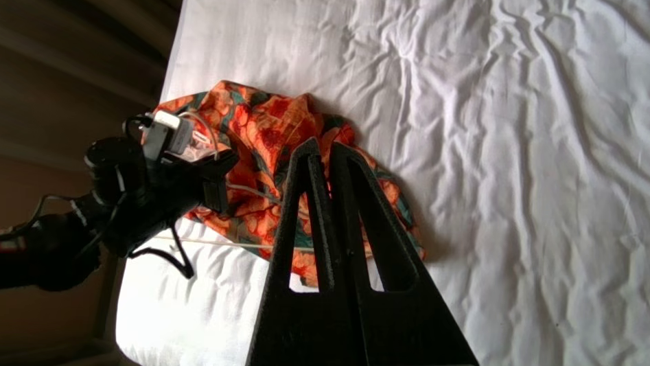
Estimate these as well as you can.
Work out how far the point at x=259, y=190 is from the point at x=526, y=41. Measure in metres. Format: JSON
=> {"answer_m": 0.51}
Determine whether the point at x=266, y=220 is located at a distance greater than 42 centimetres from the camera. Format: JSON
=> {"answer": true}
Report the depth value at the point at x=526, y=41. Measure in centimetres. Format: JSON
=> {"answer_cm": 71}
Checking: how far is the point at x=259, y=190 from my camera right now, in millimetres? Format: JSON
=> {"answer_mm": 833}
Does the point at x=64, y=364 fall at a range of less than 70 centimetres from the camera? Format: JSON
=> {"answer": false}
